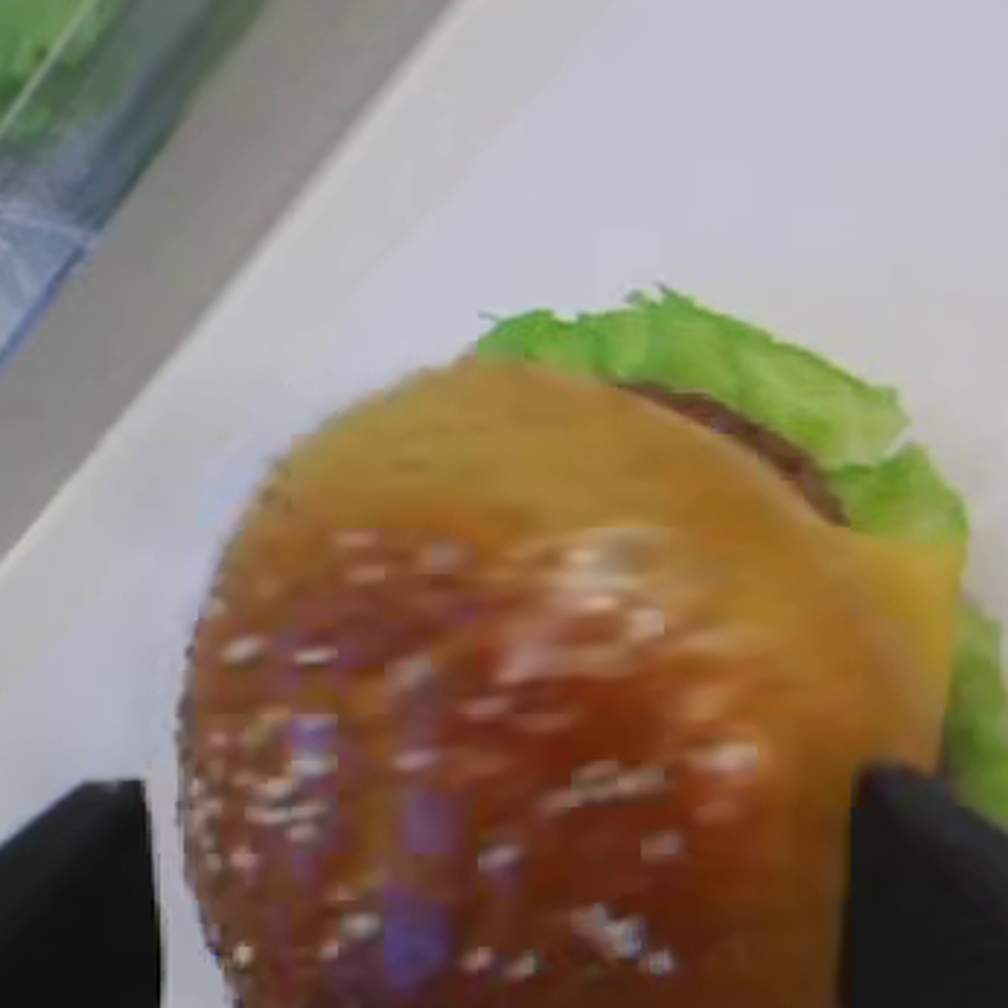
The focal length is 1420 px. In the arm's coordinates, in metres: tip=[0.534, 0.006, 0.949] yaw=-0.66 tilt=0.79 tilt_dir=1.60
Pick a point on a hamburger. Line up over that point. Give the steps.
Hamburger: pixel (508, 671)
Where the gripper would land: (526, 929)
Gap right in the image ≈ 0.000 m
Gap up in the image ≈ 0.023 m
Image right, in the arm's axes = (cos(yaw), sin(yaw)) = (cos(-0.66), sin(-0.66)) = (0.790, -0.613)
Image up, in the arm's axes = (-sin(yaw), cos(yaw)) = (0.613, 0.790)
Move = gap right × image right + gap up × image up = 0.000 × (0.790, -0.613) + 0.023 × (0.613, 0.790) = (0.014, 0.018) m
Goal = tip + move = (0.534, 0.006) + (0.014, 0.018) = (0.548, 0.024) m
Distance to move = √(0.014² + 0.018²) = 0.023 m
Lined up before the move (within 0.02 m)? 0.023 ≥ 0.02, so no
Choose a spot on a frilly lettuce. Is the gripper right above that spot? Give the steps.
Frilly lettuce: pixel (712, 362)
Where the gripper would land: (526, 929)
Gap right in the image ≈ -0.001 m
Gap up in the image ≈ 0.070 m
Image right, in the arm's axes = (cos(yaw), sin(yaw)) = (cos(-0.66), sin(-0.66)) = (0.790, -0.613)
Image up, in the arm's axes = (-sin(yaw), cos(yaw)) = (0.613, 0.790)
Move = gap right × image right + gap up × image up = -0.001 × (0.790, -0.613) + 0.070 × (0.613, 0.790) = (0.042, 0.056) m
Goal = tip + move = (0.534, 0.006) + (0.042, 0.056) = (0.576, 0.062) m
Distance to move = √(0.042² + 0.056²) = 0.070 m
Lined up (within 0.02 m)? 0.070 ≥ 0.02, so no
